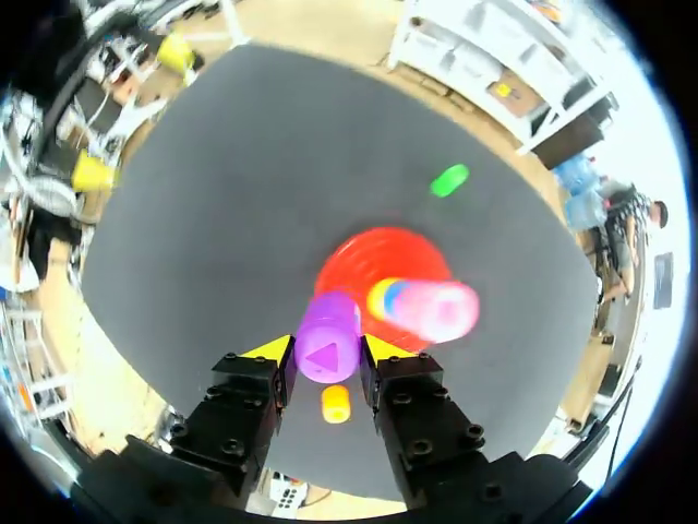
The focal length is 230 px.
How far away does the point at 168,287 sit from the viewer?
0.273 meters

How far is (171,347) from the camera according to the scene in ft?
0.864

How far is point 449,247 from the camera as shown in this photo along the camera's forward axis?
0.298m

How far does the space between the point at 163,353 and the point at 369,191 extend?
0.397 meters

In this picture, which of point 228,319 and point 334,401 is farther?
point 228,319

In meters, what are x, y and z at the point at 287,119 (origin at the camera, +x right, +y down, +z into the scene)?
(-0.075, -0.209, 0.307)

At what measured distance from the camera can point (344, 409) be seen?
220 millimetres

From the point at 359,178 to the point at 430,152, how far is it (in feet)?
0.419

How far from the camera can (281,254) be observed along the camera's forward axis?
287 mm

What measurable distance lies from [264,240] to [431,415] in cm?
26.9

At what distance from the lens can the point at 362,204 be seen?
0.980 feet

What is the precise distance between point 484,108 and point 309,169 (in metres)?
1.424

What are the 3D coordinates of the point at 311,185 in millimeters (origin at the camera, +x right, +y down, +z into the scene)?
(-33, -93, 298)

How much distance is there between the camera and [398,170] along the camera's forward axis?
0.306m

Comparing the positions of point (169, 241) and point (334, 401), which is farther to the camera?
point (169, 241)

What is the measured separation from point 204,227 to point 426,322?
0.297 metres

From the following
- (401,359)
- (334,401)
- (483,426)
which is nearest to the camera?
(401,359)

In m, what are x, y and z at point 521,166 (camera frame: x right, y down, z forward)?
(1.221, -0.582, 1.064)

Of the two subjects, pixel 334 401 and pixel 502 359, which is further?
pixel 502 359

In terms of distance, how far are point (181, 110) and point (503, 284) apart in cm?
65.0

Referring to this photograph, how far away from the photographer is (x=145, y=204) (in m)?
0.282

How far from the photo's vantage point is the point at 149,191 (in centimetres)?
28.5

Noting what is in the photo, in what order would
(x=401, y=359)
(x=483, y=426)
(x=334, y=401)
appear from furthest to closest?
(x=483, y=426)
(x=334, y=401)
(x=401, y=359)
